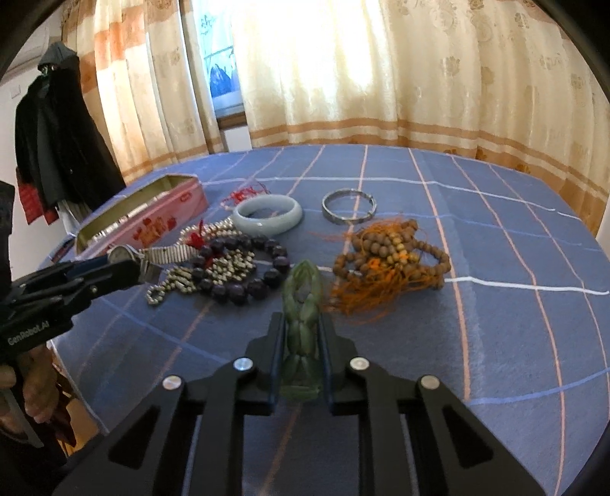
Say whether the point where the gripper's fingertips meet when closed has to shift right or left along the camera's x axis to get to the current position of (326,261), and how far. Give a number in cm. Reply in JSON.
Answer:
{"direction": "right", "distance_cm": 2.2}

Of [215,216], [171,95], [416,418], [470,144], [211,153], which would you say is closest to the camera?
[416,418]

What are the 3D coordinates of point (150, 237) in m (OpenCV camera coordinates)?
(-0.182, -0.029, 0.247)

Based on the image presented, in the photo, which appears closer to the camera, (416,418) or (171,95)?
(416,418)

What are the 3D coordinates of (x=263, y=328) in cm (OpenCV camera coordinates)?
(-2.2, 4.3, 14.3)

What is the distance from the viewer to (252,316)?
0.152 metres

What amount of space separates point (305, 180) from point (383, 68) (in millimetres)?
574

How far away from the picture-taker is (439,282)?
13.6cm

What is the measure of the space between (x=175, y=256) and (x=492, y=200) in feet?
1.246

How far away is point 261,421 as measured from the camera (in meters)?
0.097

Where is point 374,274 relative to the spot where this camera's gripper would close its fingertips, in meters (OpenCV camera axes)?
(0.049, -0.027, 0.017)

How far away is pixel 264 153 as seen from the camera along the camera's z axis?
1.532 feet

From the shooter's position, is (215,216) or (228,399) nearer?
(228,399)

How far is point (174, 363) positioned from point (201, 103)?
3.287ft

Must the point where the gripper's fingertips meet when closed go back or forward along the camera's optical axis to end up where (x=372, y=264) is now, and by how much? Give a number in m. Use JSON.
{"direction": "forward", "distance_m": 0.025}

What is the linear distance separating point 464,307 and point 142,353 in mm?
227

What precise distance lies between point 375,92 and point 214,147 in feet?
2.270

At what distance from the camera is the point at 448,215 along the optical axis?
21.1 cm

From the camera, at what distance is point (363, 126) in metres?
0.717

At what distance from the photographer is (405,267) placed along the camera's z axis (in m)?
0.139

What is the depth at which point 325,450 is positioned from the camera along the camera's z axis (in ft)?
0.267

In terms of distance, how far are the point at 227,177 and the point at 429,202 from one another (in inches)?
12.98

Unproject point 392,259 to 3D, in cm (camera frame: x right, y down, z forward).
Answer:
(6.3, -0.1, 14.8)

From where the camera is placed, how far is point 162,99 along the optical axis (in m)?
0.676

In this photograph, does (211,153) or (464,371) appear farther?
(211,153)

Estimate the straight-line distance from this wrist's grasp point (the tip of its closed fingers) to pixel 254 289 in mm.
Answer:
47

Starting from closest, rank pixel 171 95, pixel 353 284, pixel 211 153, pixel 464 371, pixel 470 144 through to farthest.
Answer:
pixel 464 371, pixel 353 284, pixel 470 144, pixel 171 95, pixel 211 153
